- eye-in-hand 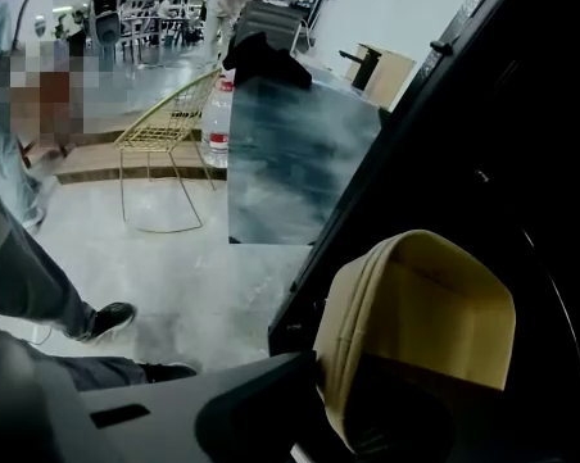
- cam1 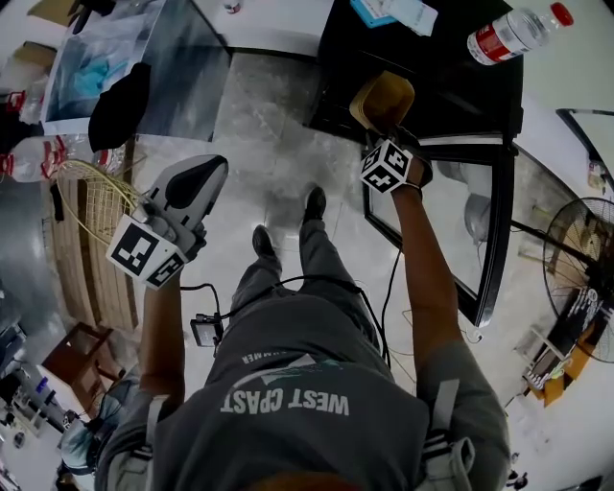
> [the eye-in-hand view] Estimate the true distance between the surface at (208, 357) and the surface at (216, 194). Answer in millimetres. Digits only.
915
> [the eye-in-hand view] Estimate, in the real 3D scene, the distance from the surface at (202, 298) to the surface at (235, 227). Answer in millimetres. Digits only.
357
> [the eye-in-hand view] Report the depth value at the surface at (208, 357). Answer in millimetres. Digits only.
679
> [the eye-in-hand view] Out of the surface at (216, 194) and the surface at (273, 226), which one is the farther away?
surface at (216, 194)
